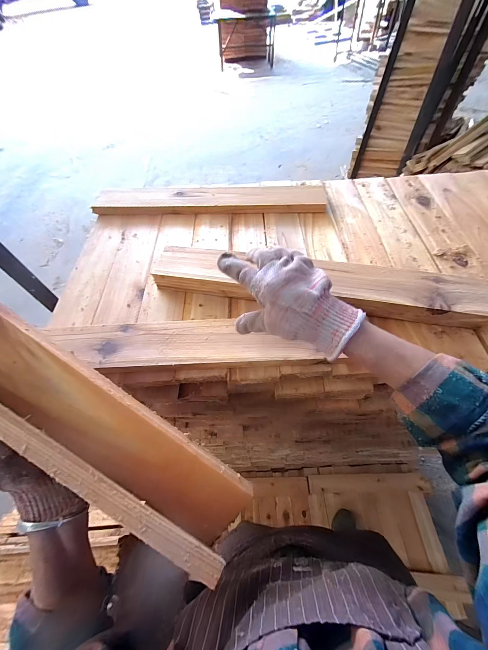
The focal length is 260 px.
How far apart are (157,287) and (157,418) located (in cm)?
24.8

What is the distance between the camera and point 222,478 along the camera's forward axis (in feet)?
0.829

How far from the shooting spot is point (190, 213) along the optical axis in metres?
0.558

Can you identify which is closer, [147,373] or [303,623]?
[303,623]

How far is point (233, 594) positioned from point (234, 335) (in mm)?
282

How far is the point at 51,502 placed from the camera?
0.833ft

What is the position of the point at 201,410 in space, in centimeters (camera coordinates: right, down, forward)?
(-7.2, 14.8, 43.4)

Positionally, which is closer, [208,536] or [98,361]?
[208,536]

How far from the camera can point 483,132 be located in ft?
5.211

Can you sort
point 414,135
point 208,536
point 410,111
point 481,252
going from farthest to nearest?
1. point 410,111
2. point 414,135
3. point 481,252
4. point 208,536

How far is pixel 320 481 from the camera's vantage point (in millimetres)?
1120

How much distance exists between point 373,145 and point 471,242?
217.6 centimetres

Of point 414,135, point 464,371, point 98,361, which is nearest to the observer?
point 464,371

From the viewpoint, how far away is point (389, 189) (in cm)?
58.1

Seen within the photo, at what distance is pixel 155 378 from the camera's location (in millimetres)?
351

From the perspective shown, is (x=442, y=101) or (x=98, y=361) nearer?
(x=98, y=361)

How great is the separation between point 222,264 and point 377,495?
126.0cm

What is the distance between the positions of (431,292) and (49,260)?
2784mm

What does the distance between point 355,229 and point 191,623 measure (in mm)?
614

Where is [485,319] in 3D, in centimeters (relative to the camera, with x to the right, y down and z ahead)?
(32.9, -0.7, 34.1)

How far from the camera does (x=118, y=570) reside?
0.842m

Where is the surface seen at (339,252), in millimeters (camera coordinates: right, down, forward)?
(178, -134, 478)

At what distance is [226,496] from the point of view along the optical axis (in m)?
0.252
